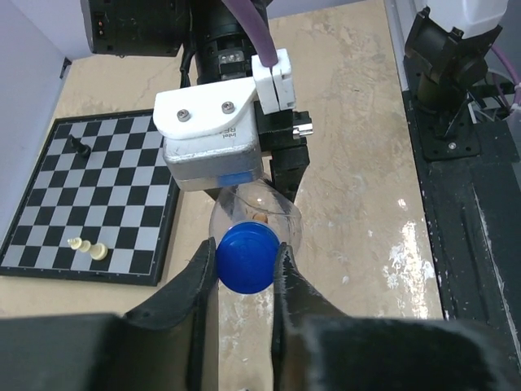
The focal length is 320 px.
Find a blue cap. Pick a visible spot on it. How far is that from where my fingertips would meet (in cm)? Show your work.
Where the fingertips would meet: at (248, 250), depth ≈ 14.8 cm
Blue cap: at (248, 248), depth ≈ 13.3 cm
Forward = object depth - fingertip depth = 13.3 - 14.8 = -1.5 cm
Right of the fingertips ≈ 0.1 cm
Down from the fingertips ≈ -0.4 cm
Straight-line distance = √(forward² + right² + down²) = √((-1.5)² + 0.1² + (-0.4)²) = 1.6 cm
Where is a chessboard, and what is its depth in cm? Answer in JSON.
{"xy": [112, 197], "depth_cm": 52.4}
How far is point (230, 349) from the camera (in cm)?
40.5
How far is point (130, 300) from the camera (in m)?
0.465
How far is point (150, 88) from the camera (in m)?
0.643
